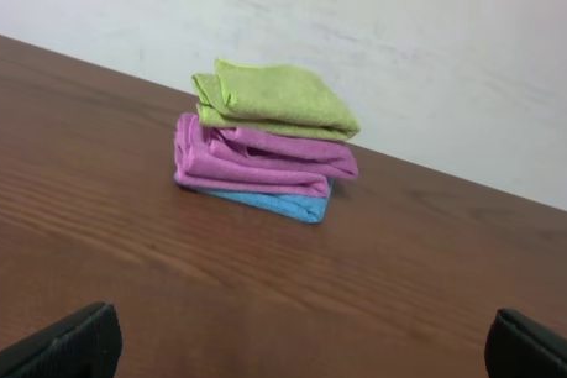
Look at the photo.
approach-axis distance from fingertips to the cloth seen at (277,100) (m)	0.310
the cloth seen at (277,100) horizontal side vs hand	left
